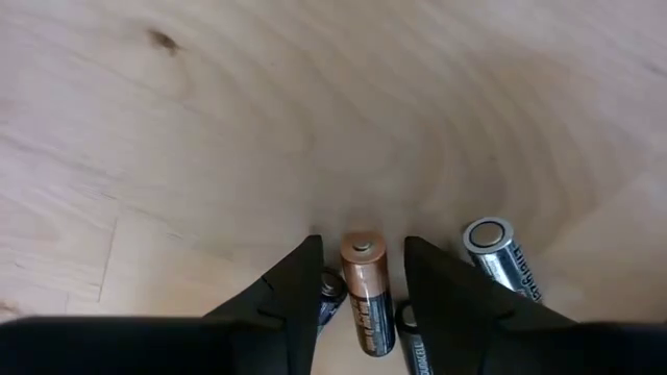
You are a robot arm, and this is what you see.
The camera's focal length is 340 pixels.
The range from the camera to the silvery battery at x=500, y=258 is 96 mm.
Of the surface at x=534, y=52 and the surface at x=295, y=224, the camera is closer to the surface at x=534, y=52.
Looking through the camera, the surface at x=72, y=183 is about 95 mm away.
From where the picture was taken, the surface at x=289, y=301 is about 64 mm away.
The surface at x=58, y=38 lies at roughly 74 mm from the camera.
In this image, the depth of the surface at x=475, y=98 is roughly 79 mm.
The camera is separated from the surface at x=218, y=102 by 81 mm.
